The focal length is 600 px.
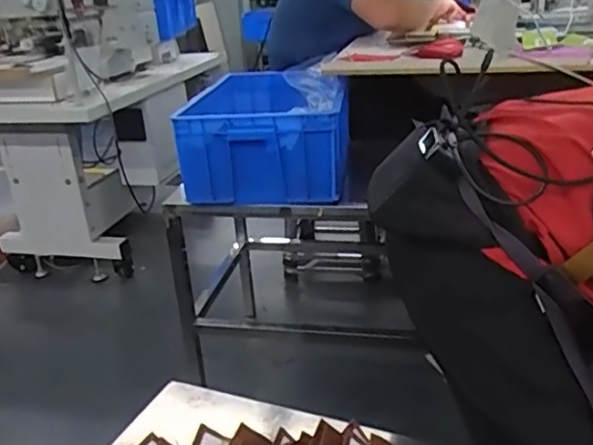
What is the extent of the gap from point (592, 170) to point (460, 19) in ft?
3.890

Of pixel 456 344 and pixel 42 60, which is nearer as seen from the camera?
pixel 456 344

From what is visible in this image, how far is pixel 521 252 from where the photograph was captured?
0.682 m

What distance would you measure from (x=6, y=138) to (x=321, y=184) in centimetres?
105.0

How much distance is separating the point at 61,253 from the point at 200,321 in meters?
0.971

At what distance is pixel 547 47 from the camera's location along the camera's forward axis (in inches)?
51.47

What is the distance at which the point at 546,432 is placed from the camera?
30.48 inches

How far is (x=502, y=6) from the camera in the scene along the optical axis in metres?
1.210

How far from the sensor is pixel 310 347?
174.4cm

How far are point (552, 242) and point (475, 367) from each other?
24.6 cm

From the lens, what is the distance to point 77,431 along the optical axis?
1.683 metres

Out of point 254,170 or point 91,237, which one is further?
point 91,237

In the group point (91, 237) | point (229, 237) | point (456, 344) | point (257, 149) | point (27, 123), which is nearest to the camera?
point (456, 344)

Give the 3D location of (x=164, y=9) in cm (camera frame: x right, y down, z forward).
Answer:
(-45.7, -73.8, 207.1)

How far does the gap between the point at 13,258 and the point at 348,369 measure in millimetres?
1295

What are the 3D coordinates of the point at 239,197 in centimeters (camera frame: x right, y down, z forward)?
(-12.0, -5.3, 126.1)

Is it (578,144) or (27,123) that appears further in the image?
(27,123)

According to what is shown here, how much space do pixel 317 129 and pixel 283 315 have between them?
1115mm

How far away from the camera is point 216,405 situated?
879 millimetres

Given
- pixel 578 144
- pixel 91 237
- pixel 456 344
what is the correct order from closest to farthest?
pixel 578 144, pixel 456 344, pixel 91 237

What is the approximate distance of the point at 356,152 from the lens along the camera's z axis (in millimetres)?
1673

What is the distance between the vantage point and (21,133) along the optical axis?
1.697 meters

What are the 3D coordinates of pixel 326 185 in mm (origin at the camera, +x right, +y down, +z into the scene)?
(60, -75, 1218)
